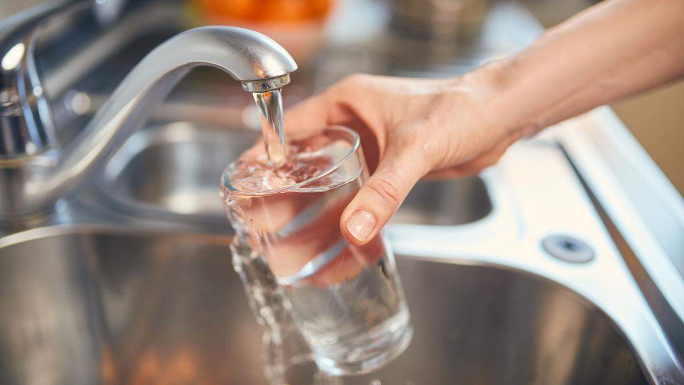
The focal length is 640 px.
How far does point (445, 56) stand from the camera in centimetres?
119

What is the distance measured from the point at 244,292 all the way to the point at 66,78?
51 cm

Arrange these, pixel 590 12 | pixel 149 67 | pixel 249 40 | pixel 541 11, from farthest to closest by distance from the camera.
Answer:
pixel 541 11 > pixel 590 12 > pixel 149 67 > pixel 249 40

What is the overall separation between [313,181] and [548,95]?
0.98ft

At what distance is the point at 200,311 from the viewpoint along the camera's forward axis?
2.22ft

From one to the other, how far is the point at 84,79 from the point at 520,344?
751mm

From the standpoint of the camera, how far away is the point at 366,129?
1.99ft

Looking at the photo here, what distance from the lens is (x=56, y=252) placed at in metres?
0.65

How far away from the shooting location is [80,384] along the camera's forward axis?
643mm

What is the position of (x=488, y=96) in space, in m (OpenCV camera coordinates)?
(0.13, -0.09, 0.59)

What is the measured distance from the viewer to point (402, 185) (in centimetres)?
47

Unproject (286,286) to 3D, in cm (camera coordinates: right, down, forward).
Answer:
(-4, 7, 48)

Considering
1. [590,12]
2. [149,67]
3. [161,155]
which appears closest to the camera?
[149,67]

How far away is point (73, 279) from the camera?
2.16 feet

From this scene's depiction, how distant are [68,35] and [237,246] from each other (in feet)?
2.38

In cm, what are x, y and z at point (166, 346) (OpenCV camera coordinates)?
(-19, 16, 68)

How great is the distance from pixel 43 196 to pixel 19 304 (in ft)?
0.36

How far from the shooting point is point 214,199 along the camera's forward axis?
93cm

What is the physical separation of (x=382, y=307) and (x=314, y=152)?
133 mm

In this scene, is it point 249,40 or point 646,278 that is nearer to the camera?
point 249,40

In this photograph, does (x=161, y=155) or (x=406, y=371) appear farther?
(x=161, y=155)

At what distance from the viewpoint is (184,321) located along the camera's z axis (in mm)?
677

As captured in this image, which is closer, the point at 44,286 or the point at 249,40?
the point at 249,40
